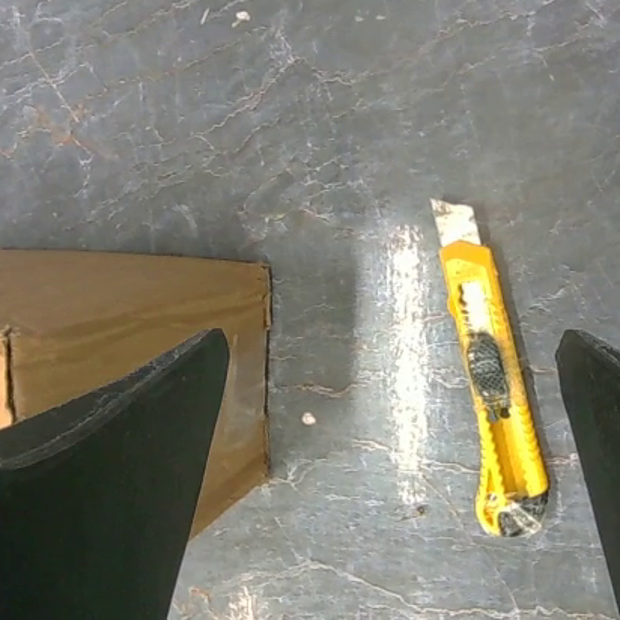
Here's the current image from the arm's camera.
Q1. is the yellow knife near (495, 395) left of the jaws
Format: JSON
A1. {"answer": false}

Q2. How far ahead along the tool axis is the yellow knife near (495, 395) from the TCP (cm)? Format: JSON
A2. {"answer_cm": 3.7}

